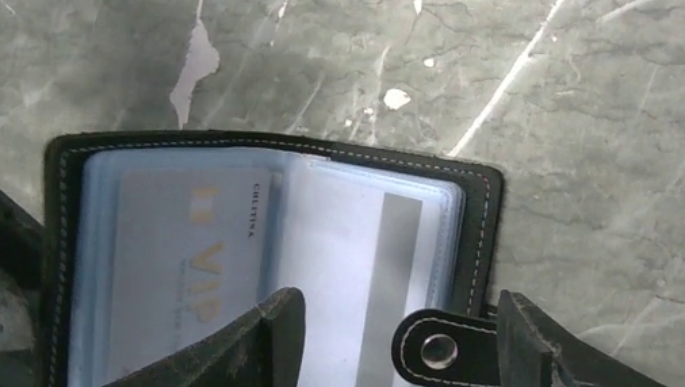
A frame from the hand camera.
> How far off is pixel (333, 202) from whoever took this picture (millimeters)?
192 millimeters
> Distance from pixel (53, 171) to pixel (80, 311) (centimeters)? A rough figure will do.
3 centimeters
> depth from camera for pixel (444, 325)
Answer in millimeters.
169 millimeters
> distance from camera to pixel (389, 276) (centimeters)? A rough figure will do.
19 centimeters
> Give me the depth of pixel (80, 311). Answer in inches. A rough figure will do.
6 inches
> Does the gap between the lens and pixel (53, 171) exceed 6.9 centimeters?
yes
